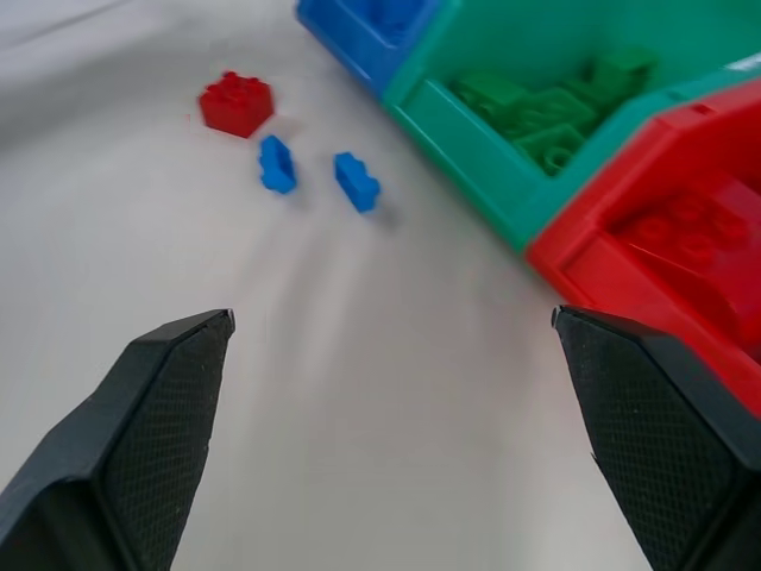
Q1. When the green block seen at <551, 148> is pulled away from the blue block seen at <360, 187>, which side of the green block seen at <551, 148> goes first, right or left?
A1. right

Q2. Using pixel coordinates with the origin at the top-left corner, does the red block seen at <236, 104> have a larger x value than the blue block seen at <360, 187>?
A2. no

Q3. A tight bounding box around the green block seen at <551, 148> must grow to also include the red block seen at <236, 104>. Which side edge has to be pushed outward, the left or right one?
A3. left

